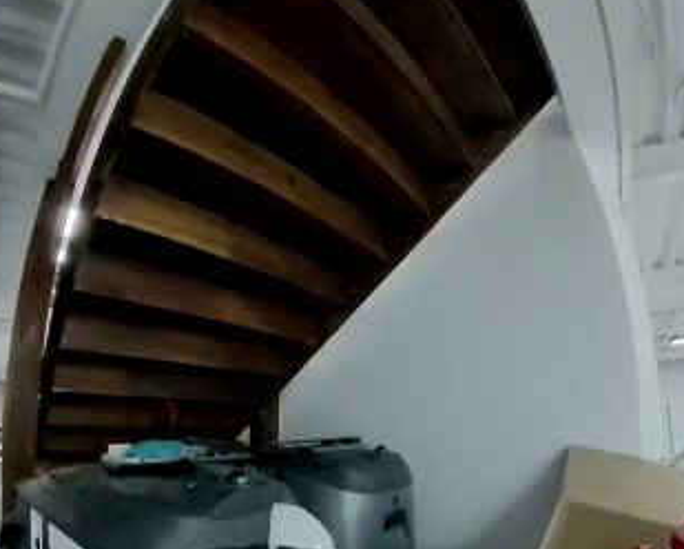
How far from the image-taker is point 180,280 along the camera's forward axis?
119.0 centimetres

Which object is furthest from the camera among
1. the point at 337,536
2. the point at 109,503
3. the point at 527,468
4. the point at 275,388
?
the point at 275,388

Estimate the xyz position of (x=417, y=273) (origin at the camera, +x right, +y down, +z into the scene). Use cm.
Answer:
(33.4, -1.1, 153.8)

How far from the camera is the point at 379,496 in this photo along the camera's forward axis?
88.6 cm

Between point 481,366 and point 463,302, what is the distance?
27.1cm

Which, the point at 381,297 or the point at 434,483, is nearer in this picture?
the point at 434,483

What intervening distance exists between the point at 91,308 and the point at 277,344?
3.021ft

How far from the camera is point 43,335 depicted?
1.067m

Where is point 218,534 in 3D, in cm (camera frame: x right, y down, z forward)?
(-17.8, 38.0, 37.0)

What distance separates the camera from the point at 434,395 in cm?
132.5

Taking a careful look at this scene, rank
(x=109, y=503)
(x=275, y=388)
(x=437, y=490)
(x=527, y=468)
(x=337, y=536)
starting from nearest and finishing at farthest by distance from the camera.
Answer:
1. (x=109, y=503)
2. (x=337, y=536)
3. (x=527, y=468)
4. (x=437, y=490)
5. (x=275, y=388)

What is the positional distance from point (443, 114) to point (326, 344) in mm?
1136

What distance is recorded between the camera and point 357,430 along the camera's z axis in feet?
4.782

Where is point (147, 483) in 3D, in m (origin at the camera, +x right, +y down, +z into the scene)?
(-0.342, 0.353, 0.441)

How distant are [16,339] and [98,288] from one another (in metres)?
0.568

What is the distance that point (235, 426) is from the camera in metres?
1.814

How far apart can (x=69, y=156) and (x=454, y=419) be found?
72.21 inches

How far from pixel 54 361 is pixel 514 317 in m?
1.793

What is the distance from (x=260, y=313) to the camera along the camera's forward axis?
1.449 m

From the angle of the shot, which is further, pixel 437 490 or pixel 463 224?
pixel 463 224

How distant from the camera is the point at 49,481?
421 mm

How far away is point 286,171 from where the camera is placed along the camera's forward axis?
115.5 centimetres

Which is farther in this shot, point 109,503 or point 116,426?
point 116,426
